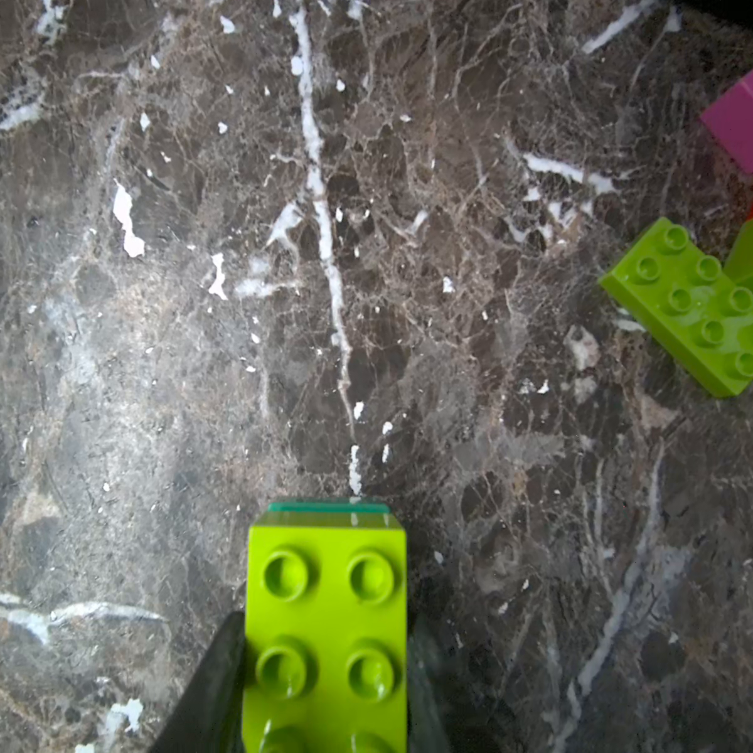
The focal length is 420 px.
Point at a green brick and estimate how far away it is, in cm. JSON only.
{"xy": [704, 317], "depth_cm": 16.3}
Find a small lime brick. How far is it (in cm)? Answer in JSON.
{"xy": [323, 694], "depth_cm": 7.8}
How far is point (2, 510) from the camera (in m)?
0.17
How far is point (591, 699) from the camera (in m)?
0.16
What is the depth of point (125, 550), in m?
0.16
